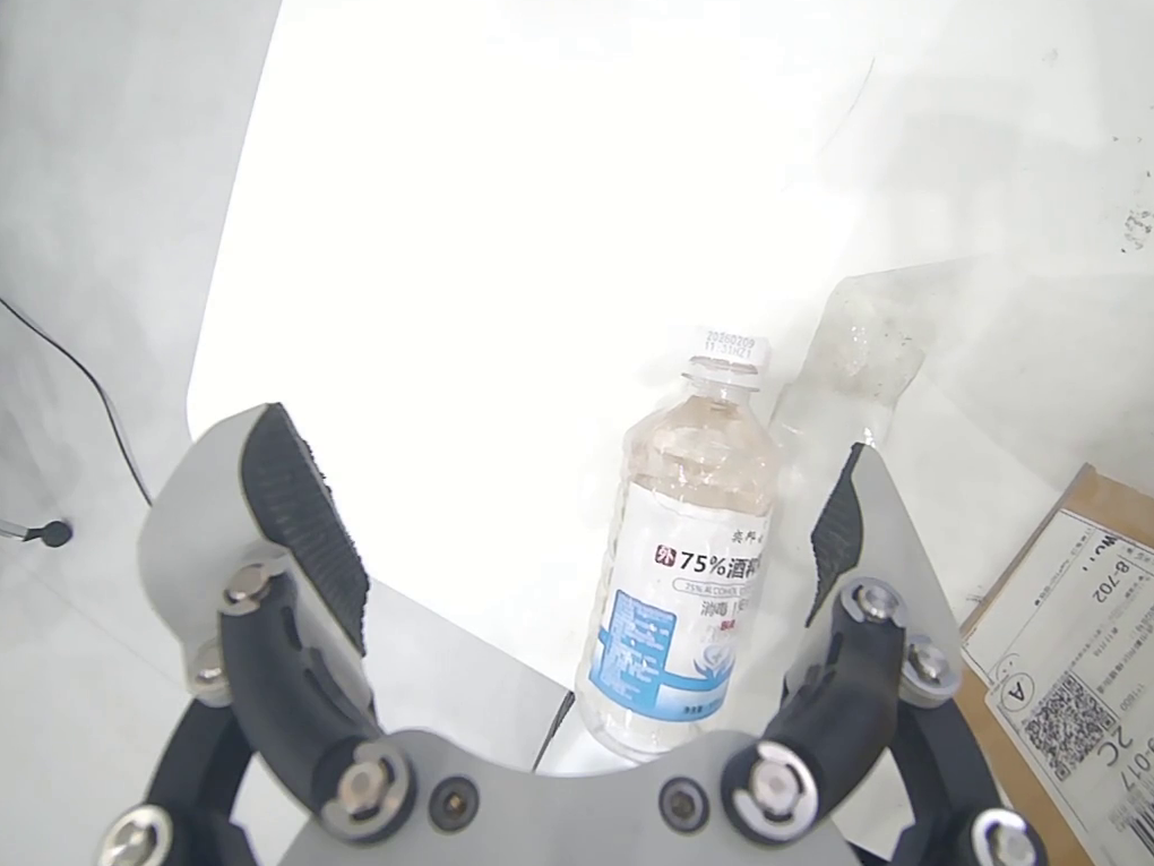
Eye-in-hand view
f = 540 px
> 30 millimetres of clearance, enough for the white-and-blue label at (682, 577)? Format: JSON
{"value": false}
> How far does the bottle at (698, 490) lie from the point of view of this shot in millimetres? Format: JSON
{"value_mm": 199}
